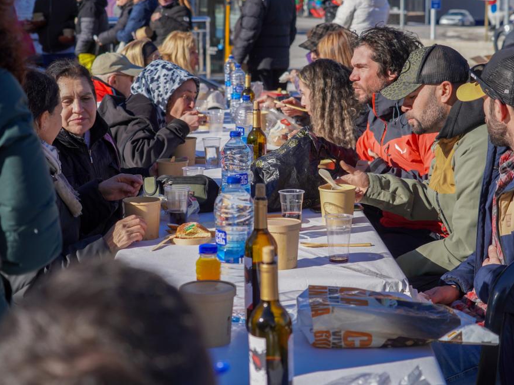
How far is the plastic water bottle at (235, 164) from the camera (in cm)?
356.6
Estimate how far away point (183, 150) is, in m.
4.402
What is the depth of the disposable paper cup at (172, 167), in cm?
375.8
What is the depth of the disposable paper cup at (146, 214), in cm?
271.7
